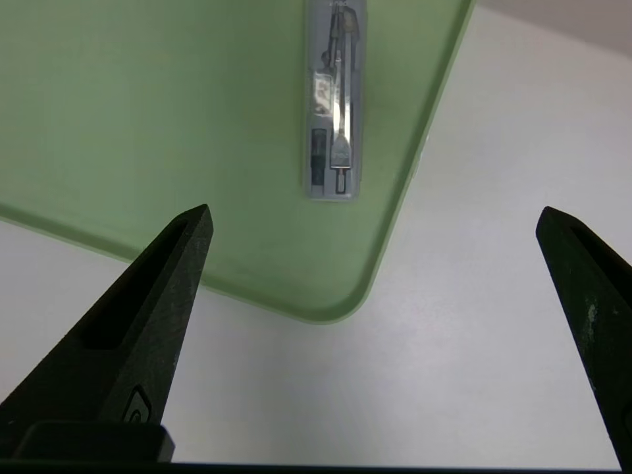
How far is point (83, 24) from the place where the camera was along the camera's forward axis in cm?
27.4

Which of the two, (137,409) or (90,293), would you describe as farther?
(90,293)

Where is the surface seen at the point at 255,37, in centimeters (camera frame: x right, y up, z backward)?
(-3.7, 12.5, -26.9)

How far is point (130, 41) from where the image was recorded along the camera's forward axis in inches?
10.77

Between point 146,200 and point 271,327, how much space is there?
119 millimetres

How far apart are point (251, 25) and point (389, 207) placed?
14.4cm

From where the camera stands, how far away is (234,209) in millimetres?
285

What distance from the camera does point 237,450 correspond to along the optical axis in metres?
0.311

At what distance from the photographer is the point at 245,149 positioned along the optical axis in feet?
0.915

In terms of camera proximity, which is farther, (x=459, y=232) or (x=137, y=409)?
(x=459, y=232)

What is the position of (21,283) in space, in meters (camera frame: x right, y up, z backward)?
(-0.203, -0.032, -0.303)

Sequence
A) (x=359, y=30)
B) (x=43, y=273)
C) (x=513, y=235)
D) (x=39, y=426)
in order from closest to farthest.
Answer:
1. (x=39, y=426)
2. (x=359, y=30)
3. (x=513, y=235)
4. (x=43, y=273)

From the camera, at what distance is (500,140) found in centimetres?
27.0

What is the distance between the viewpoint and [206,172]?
0.927ft

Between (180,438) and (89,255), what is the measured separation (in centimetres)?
14.6

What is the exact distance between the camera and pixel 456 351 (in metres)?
0.290

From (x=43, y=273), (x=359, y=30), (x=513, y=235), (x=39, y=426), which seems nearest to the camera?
(x=39, y=426)

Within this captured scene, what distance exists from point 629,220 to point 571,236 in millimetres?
226

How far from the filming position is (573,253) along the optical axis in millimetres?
96

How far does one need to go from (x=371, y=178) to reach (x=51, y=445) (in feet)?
0.790

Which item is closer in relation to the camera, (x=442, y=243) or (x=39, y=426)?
(x=39, y=426)

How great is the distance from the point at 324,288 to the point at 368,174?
0.266ft

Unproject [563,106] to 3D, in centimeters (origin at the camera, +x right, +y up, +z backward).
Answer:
(15.8, 8.3, -26.5)
